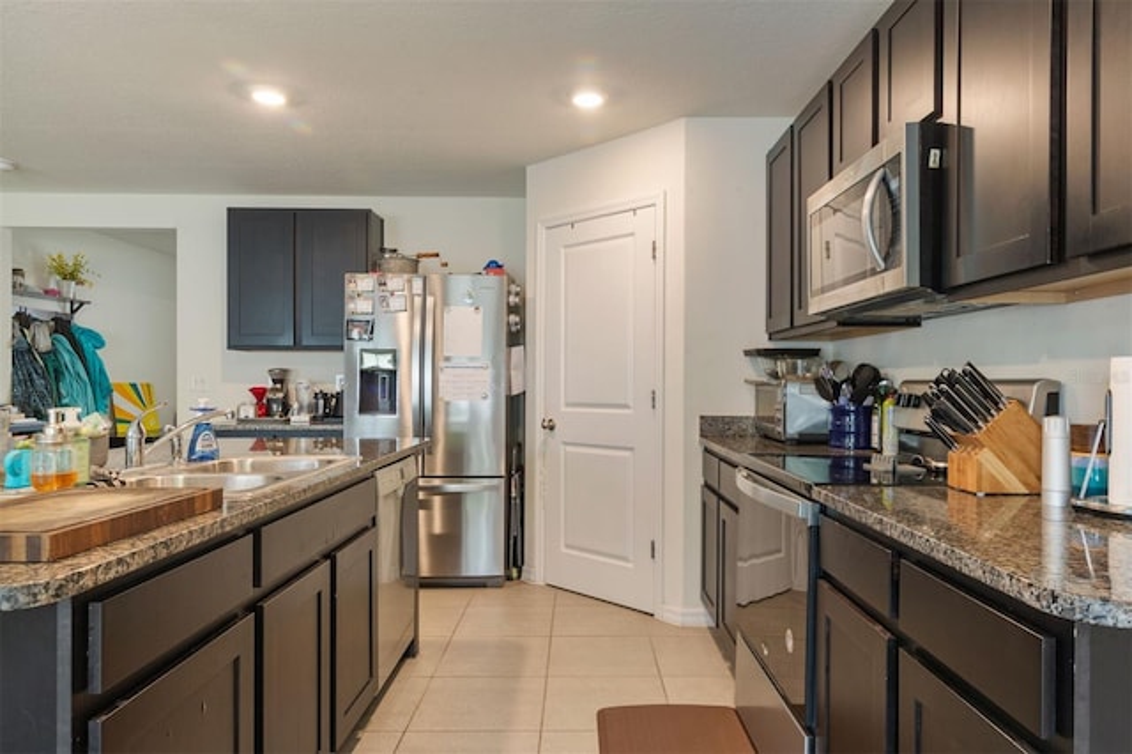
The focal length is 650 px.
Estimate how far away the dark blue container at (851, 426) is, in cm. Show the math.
Edges: (851, 402), (851, 450)
Real span ~ 19.1 cm
Span in pixels = 450 - 402 = 48 px
Distance = focal length * real span / span in pixels = 650 * 19.1 / 48 = 258.6 cm
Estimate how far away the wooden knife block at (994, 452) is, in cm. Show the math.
Edges: (1010, 398), (1009, 495)
Real span ~ 22.4 cm
Span in pixels = sqrt((1010 - 1009)**2 + (495 - 398)**2) = 97 px
Distance = focal length * real span / span in pixels = 650 * 22.4 / 97 = 150.1 cm
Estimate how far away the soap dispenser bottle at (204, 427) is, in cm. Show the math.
Edges: (202, 398), (202, 462)
Real span ~ 19.9 cm
Span in pixels = 462 - 398 = 64 px
Distance = focal length * real span / span in pixels = 650 * 19.9 / 64 = 202.1 cm
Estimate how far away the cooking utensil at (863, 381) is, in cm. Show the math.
Edges: (862, 363), (862, 404)
Real span ~ 16.3 cm
Span in pixels = 404 - 363 = 41 px
Distance = focal length * real span / span in pixels = 650 * 16.3 / 41 = 258.4 cm
